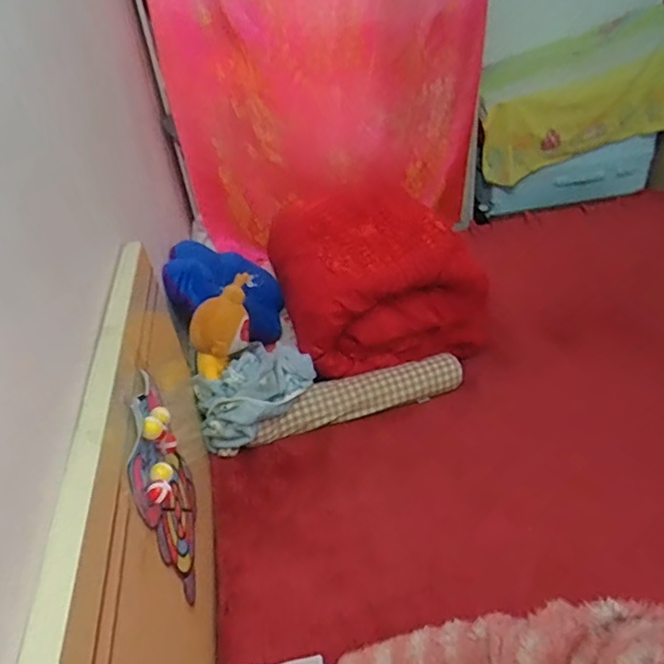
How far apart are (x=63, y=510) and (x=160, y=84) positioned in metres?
1.567

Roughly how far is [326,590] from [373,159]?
139.4 centimetres

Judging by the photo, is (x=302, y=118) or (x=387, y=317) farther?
(x=302, y=118)

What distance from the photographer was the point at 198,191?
72.91 inches

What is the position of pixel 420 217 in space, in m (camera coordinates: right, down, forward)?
(0.218, -0.282, 1.377)

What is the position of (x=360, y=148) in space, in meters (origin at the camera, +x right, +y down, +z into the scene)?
(0.098, -0.624, 1.901)

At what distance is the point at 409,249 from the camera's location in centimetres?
125.5

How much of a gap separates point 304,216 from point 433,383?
0.561m

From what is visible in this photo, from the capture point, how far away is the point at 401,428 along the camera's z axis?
49.33 inches

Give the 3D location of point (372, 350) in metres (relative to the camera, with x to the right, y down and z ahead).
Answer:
(0.099, 0.045, 1.353)

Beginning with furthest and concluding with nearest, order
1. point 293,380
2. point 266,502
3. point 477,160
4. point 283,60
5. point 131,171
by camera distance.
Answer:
point 477,160
point 283,60
point 131,171
point 293,380
point 266,502

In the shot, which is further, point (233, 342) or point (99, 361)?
point (233, 342)

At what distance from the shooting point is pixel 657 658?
0.900ft

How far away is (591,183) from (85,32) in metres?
1.887

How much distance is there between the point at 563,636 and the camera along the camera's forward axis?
31.7 cm

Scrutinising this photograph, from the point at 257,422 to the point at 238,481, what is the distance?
5.06 inches

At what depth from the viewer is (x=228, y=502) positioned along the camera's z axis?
1152mm

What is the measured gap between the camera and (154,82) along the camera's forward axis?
1764 millimetres

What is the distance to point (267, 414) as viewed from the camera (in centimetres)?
120.6

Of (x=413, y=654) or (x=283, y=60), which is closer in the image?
(x=413, y=654)

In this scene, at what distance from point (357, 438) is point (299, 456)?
0.135 meters

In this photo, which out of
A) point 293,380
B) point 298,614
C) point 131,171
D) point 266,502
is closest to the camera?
point 298,614

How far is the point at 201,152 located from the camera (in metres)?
1.802
